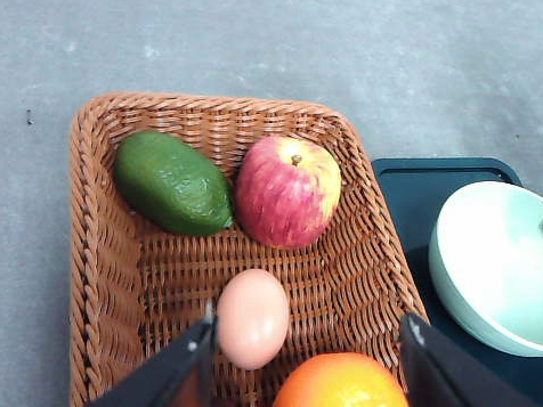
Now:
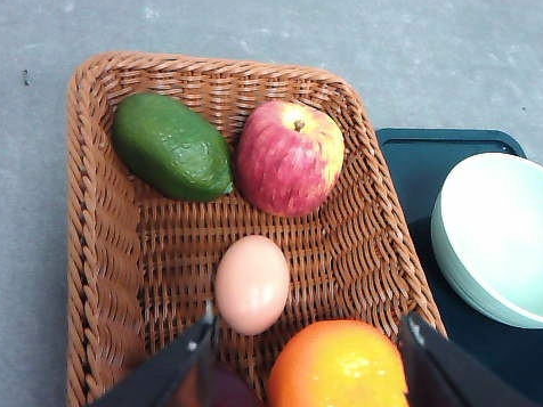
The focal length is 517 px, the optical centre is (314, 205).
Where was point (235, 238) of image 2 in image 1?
[235, 272]
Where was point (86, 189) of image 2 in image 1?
[87, 228]
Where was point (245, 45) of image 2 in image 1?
[243, 80]
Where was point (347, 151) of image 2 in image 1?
[344, 182]
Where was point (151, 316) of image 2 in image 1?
[152, 352]
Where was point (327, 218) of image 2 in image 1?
[326, 249]
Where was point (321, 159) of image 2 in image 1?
[318, 192]
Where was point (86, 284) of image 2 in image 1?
[87, 322]
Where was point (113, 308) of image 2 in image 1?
[114, 345]
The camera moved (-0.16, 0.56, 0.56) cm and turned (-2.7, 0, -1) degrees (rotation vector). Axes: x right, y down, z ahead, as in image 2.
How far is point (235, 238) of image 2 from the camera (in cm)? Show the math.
Same point in image 1: (235, 272)
Lens distortion: small
Corrected for the turn = (235, 272) rotated by (2.7, 0, 1) degrees = (234, 246)
Parallax in y = 246 − 238 = 8 px, too small to triangulate
Depth ≈ 35.6 cm
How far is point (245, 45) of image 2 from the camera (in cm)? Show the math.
Same point in image 1: (243, 80)
Lens distortion: small
Corrected for the turn = (243, 80) rotated by (2.7, 0, 1) degrees = (245, 53)
Parallax in y = 53 − 45 = 8 px, too small to triangulate
Depth ≈ 47.3 cm
